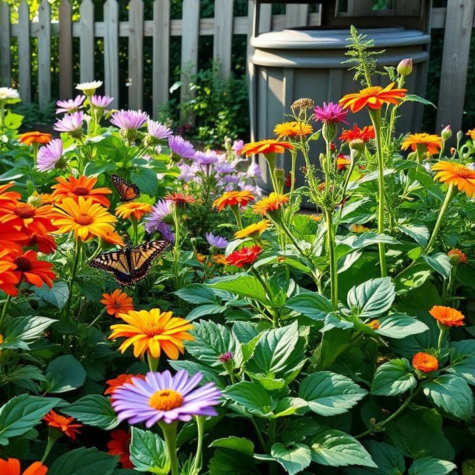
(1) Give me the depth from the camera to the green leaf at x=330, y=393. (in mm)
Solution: 936 mm or so.
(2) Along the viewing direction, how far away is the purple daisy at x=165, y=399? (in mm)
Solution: Maybe 734 mm.
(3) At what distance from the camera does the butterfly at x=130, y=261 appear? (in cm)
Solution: Its depth is about 109.0 cm.
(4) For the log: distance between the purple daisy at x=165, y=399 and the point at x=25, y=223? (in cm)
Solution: The distance is about 24.1 cm.
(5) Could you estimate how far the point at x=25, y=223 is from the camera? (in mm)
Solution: 898 mm.
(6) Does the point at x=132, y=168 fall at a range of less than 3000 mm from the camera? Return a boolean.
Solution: True
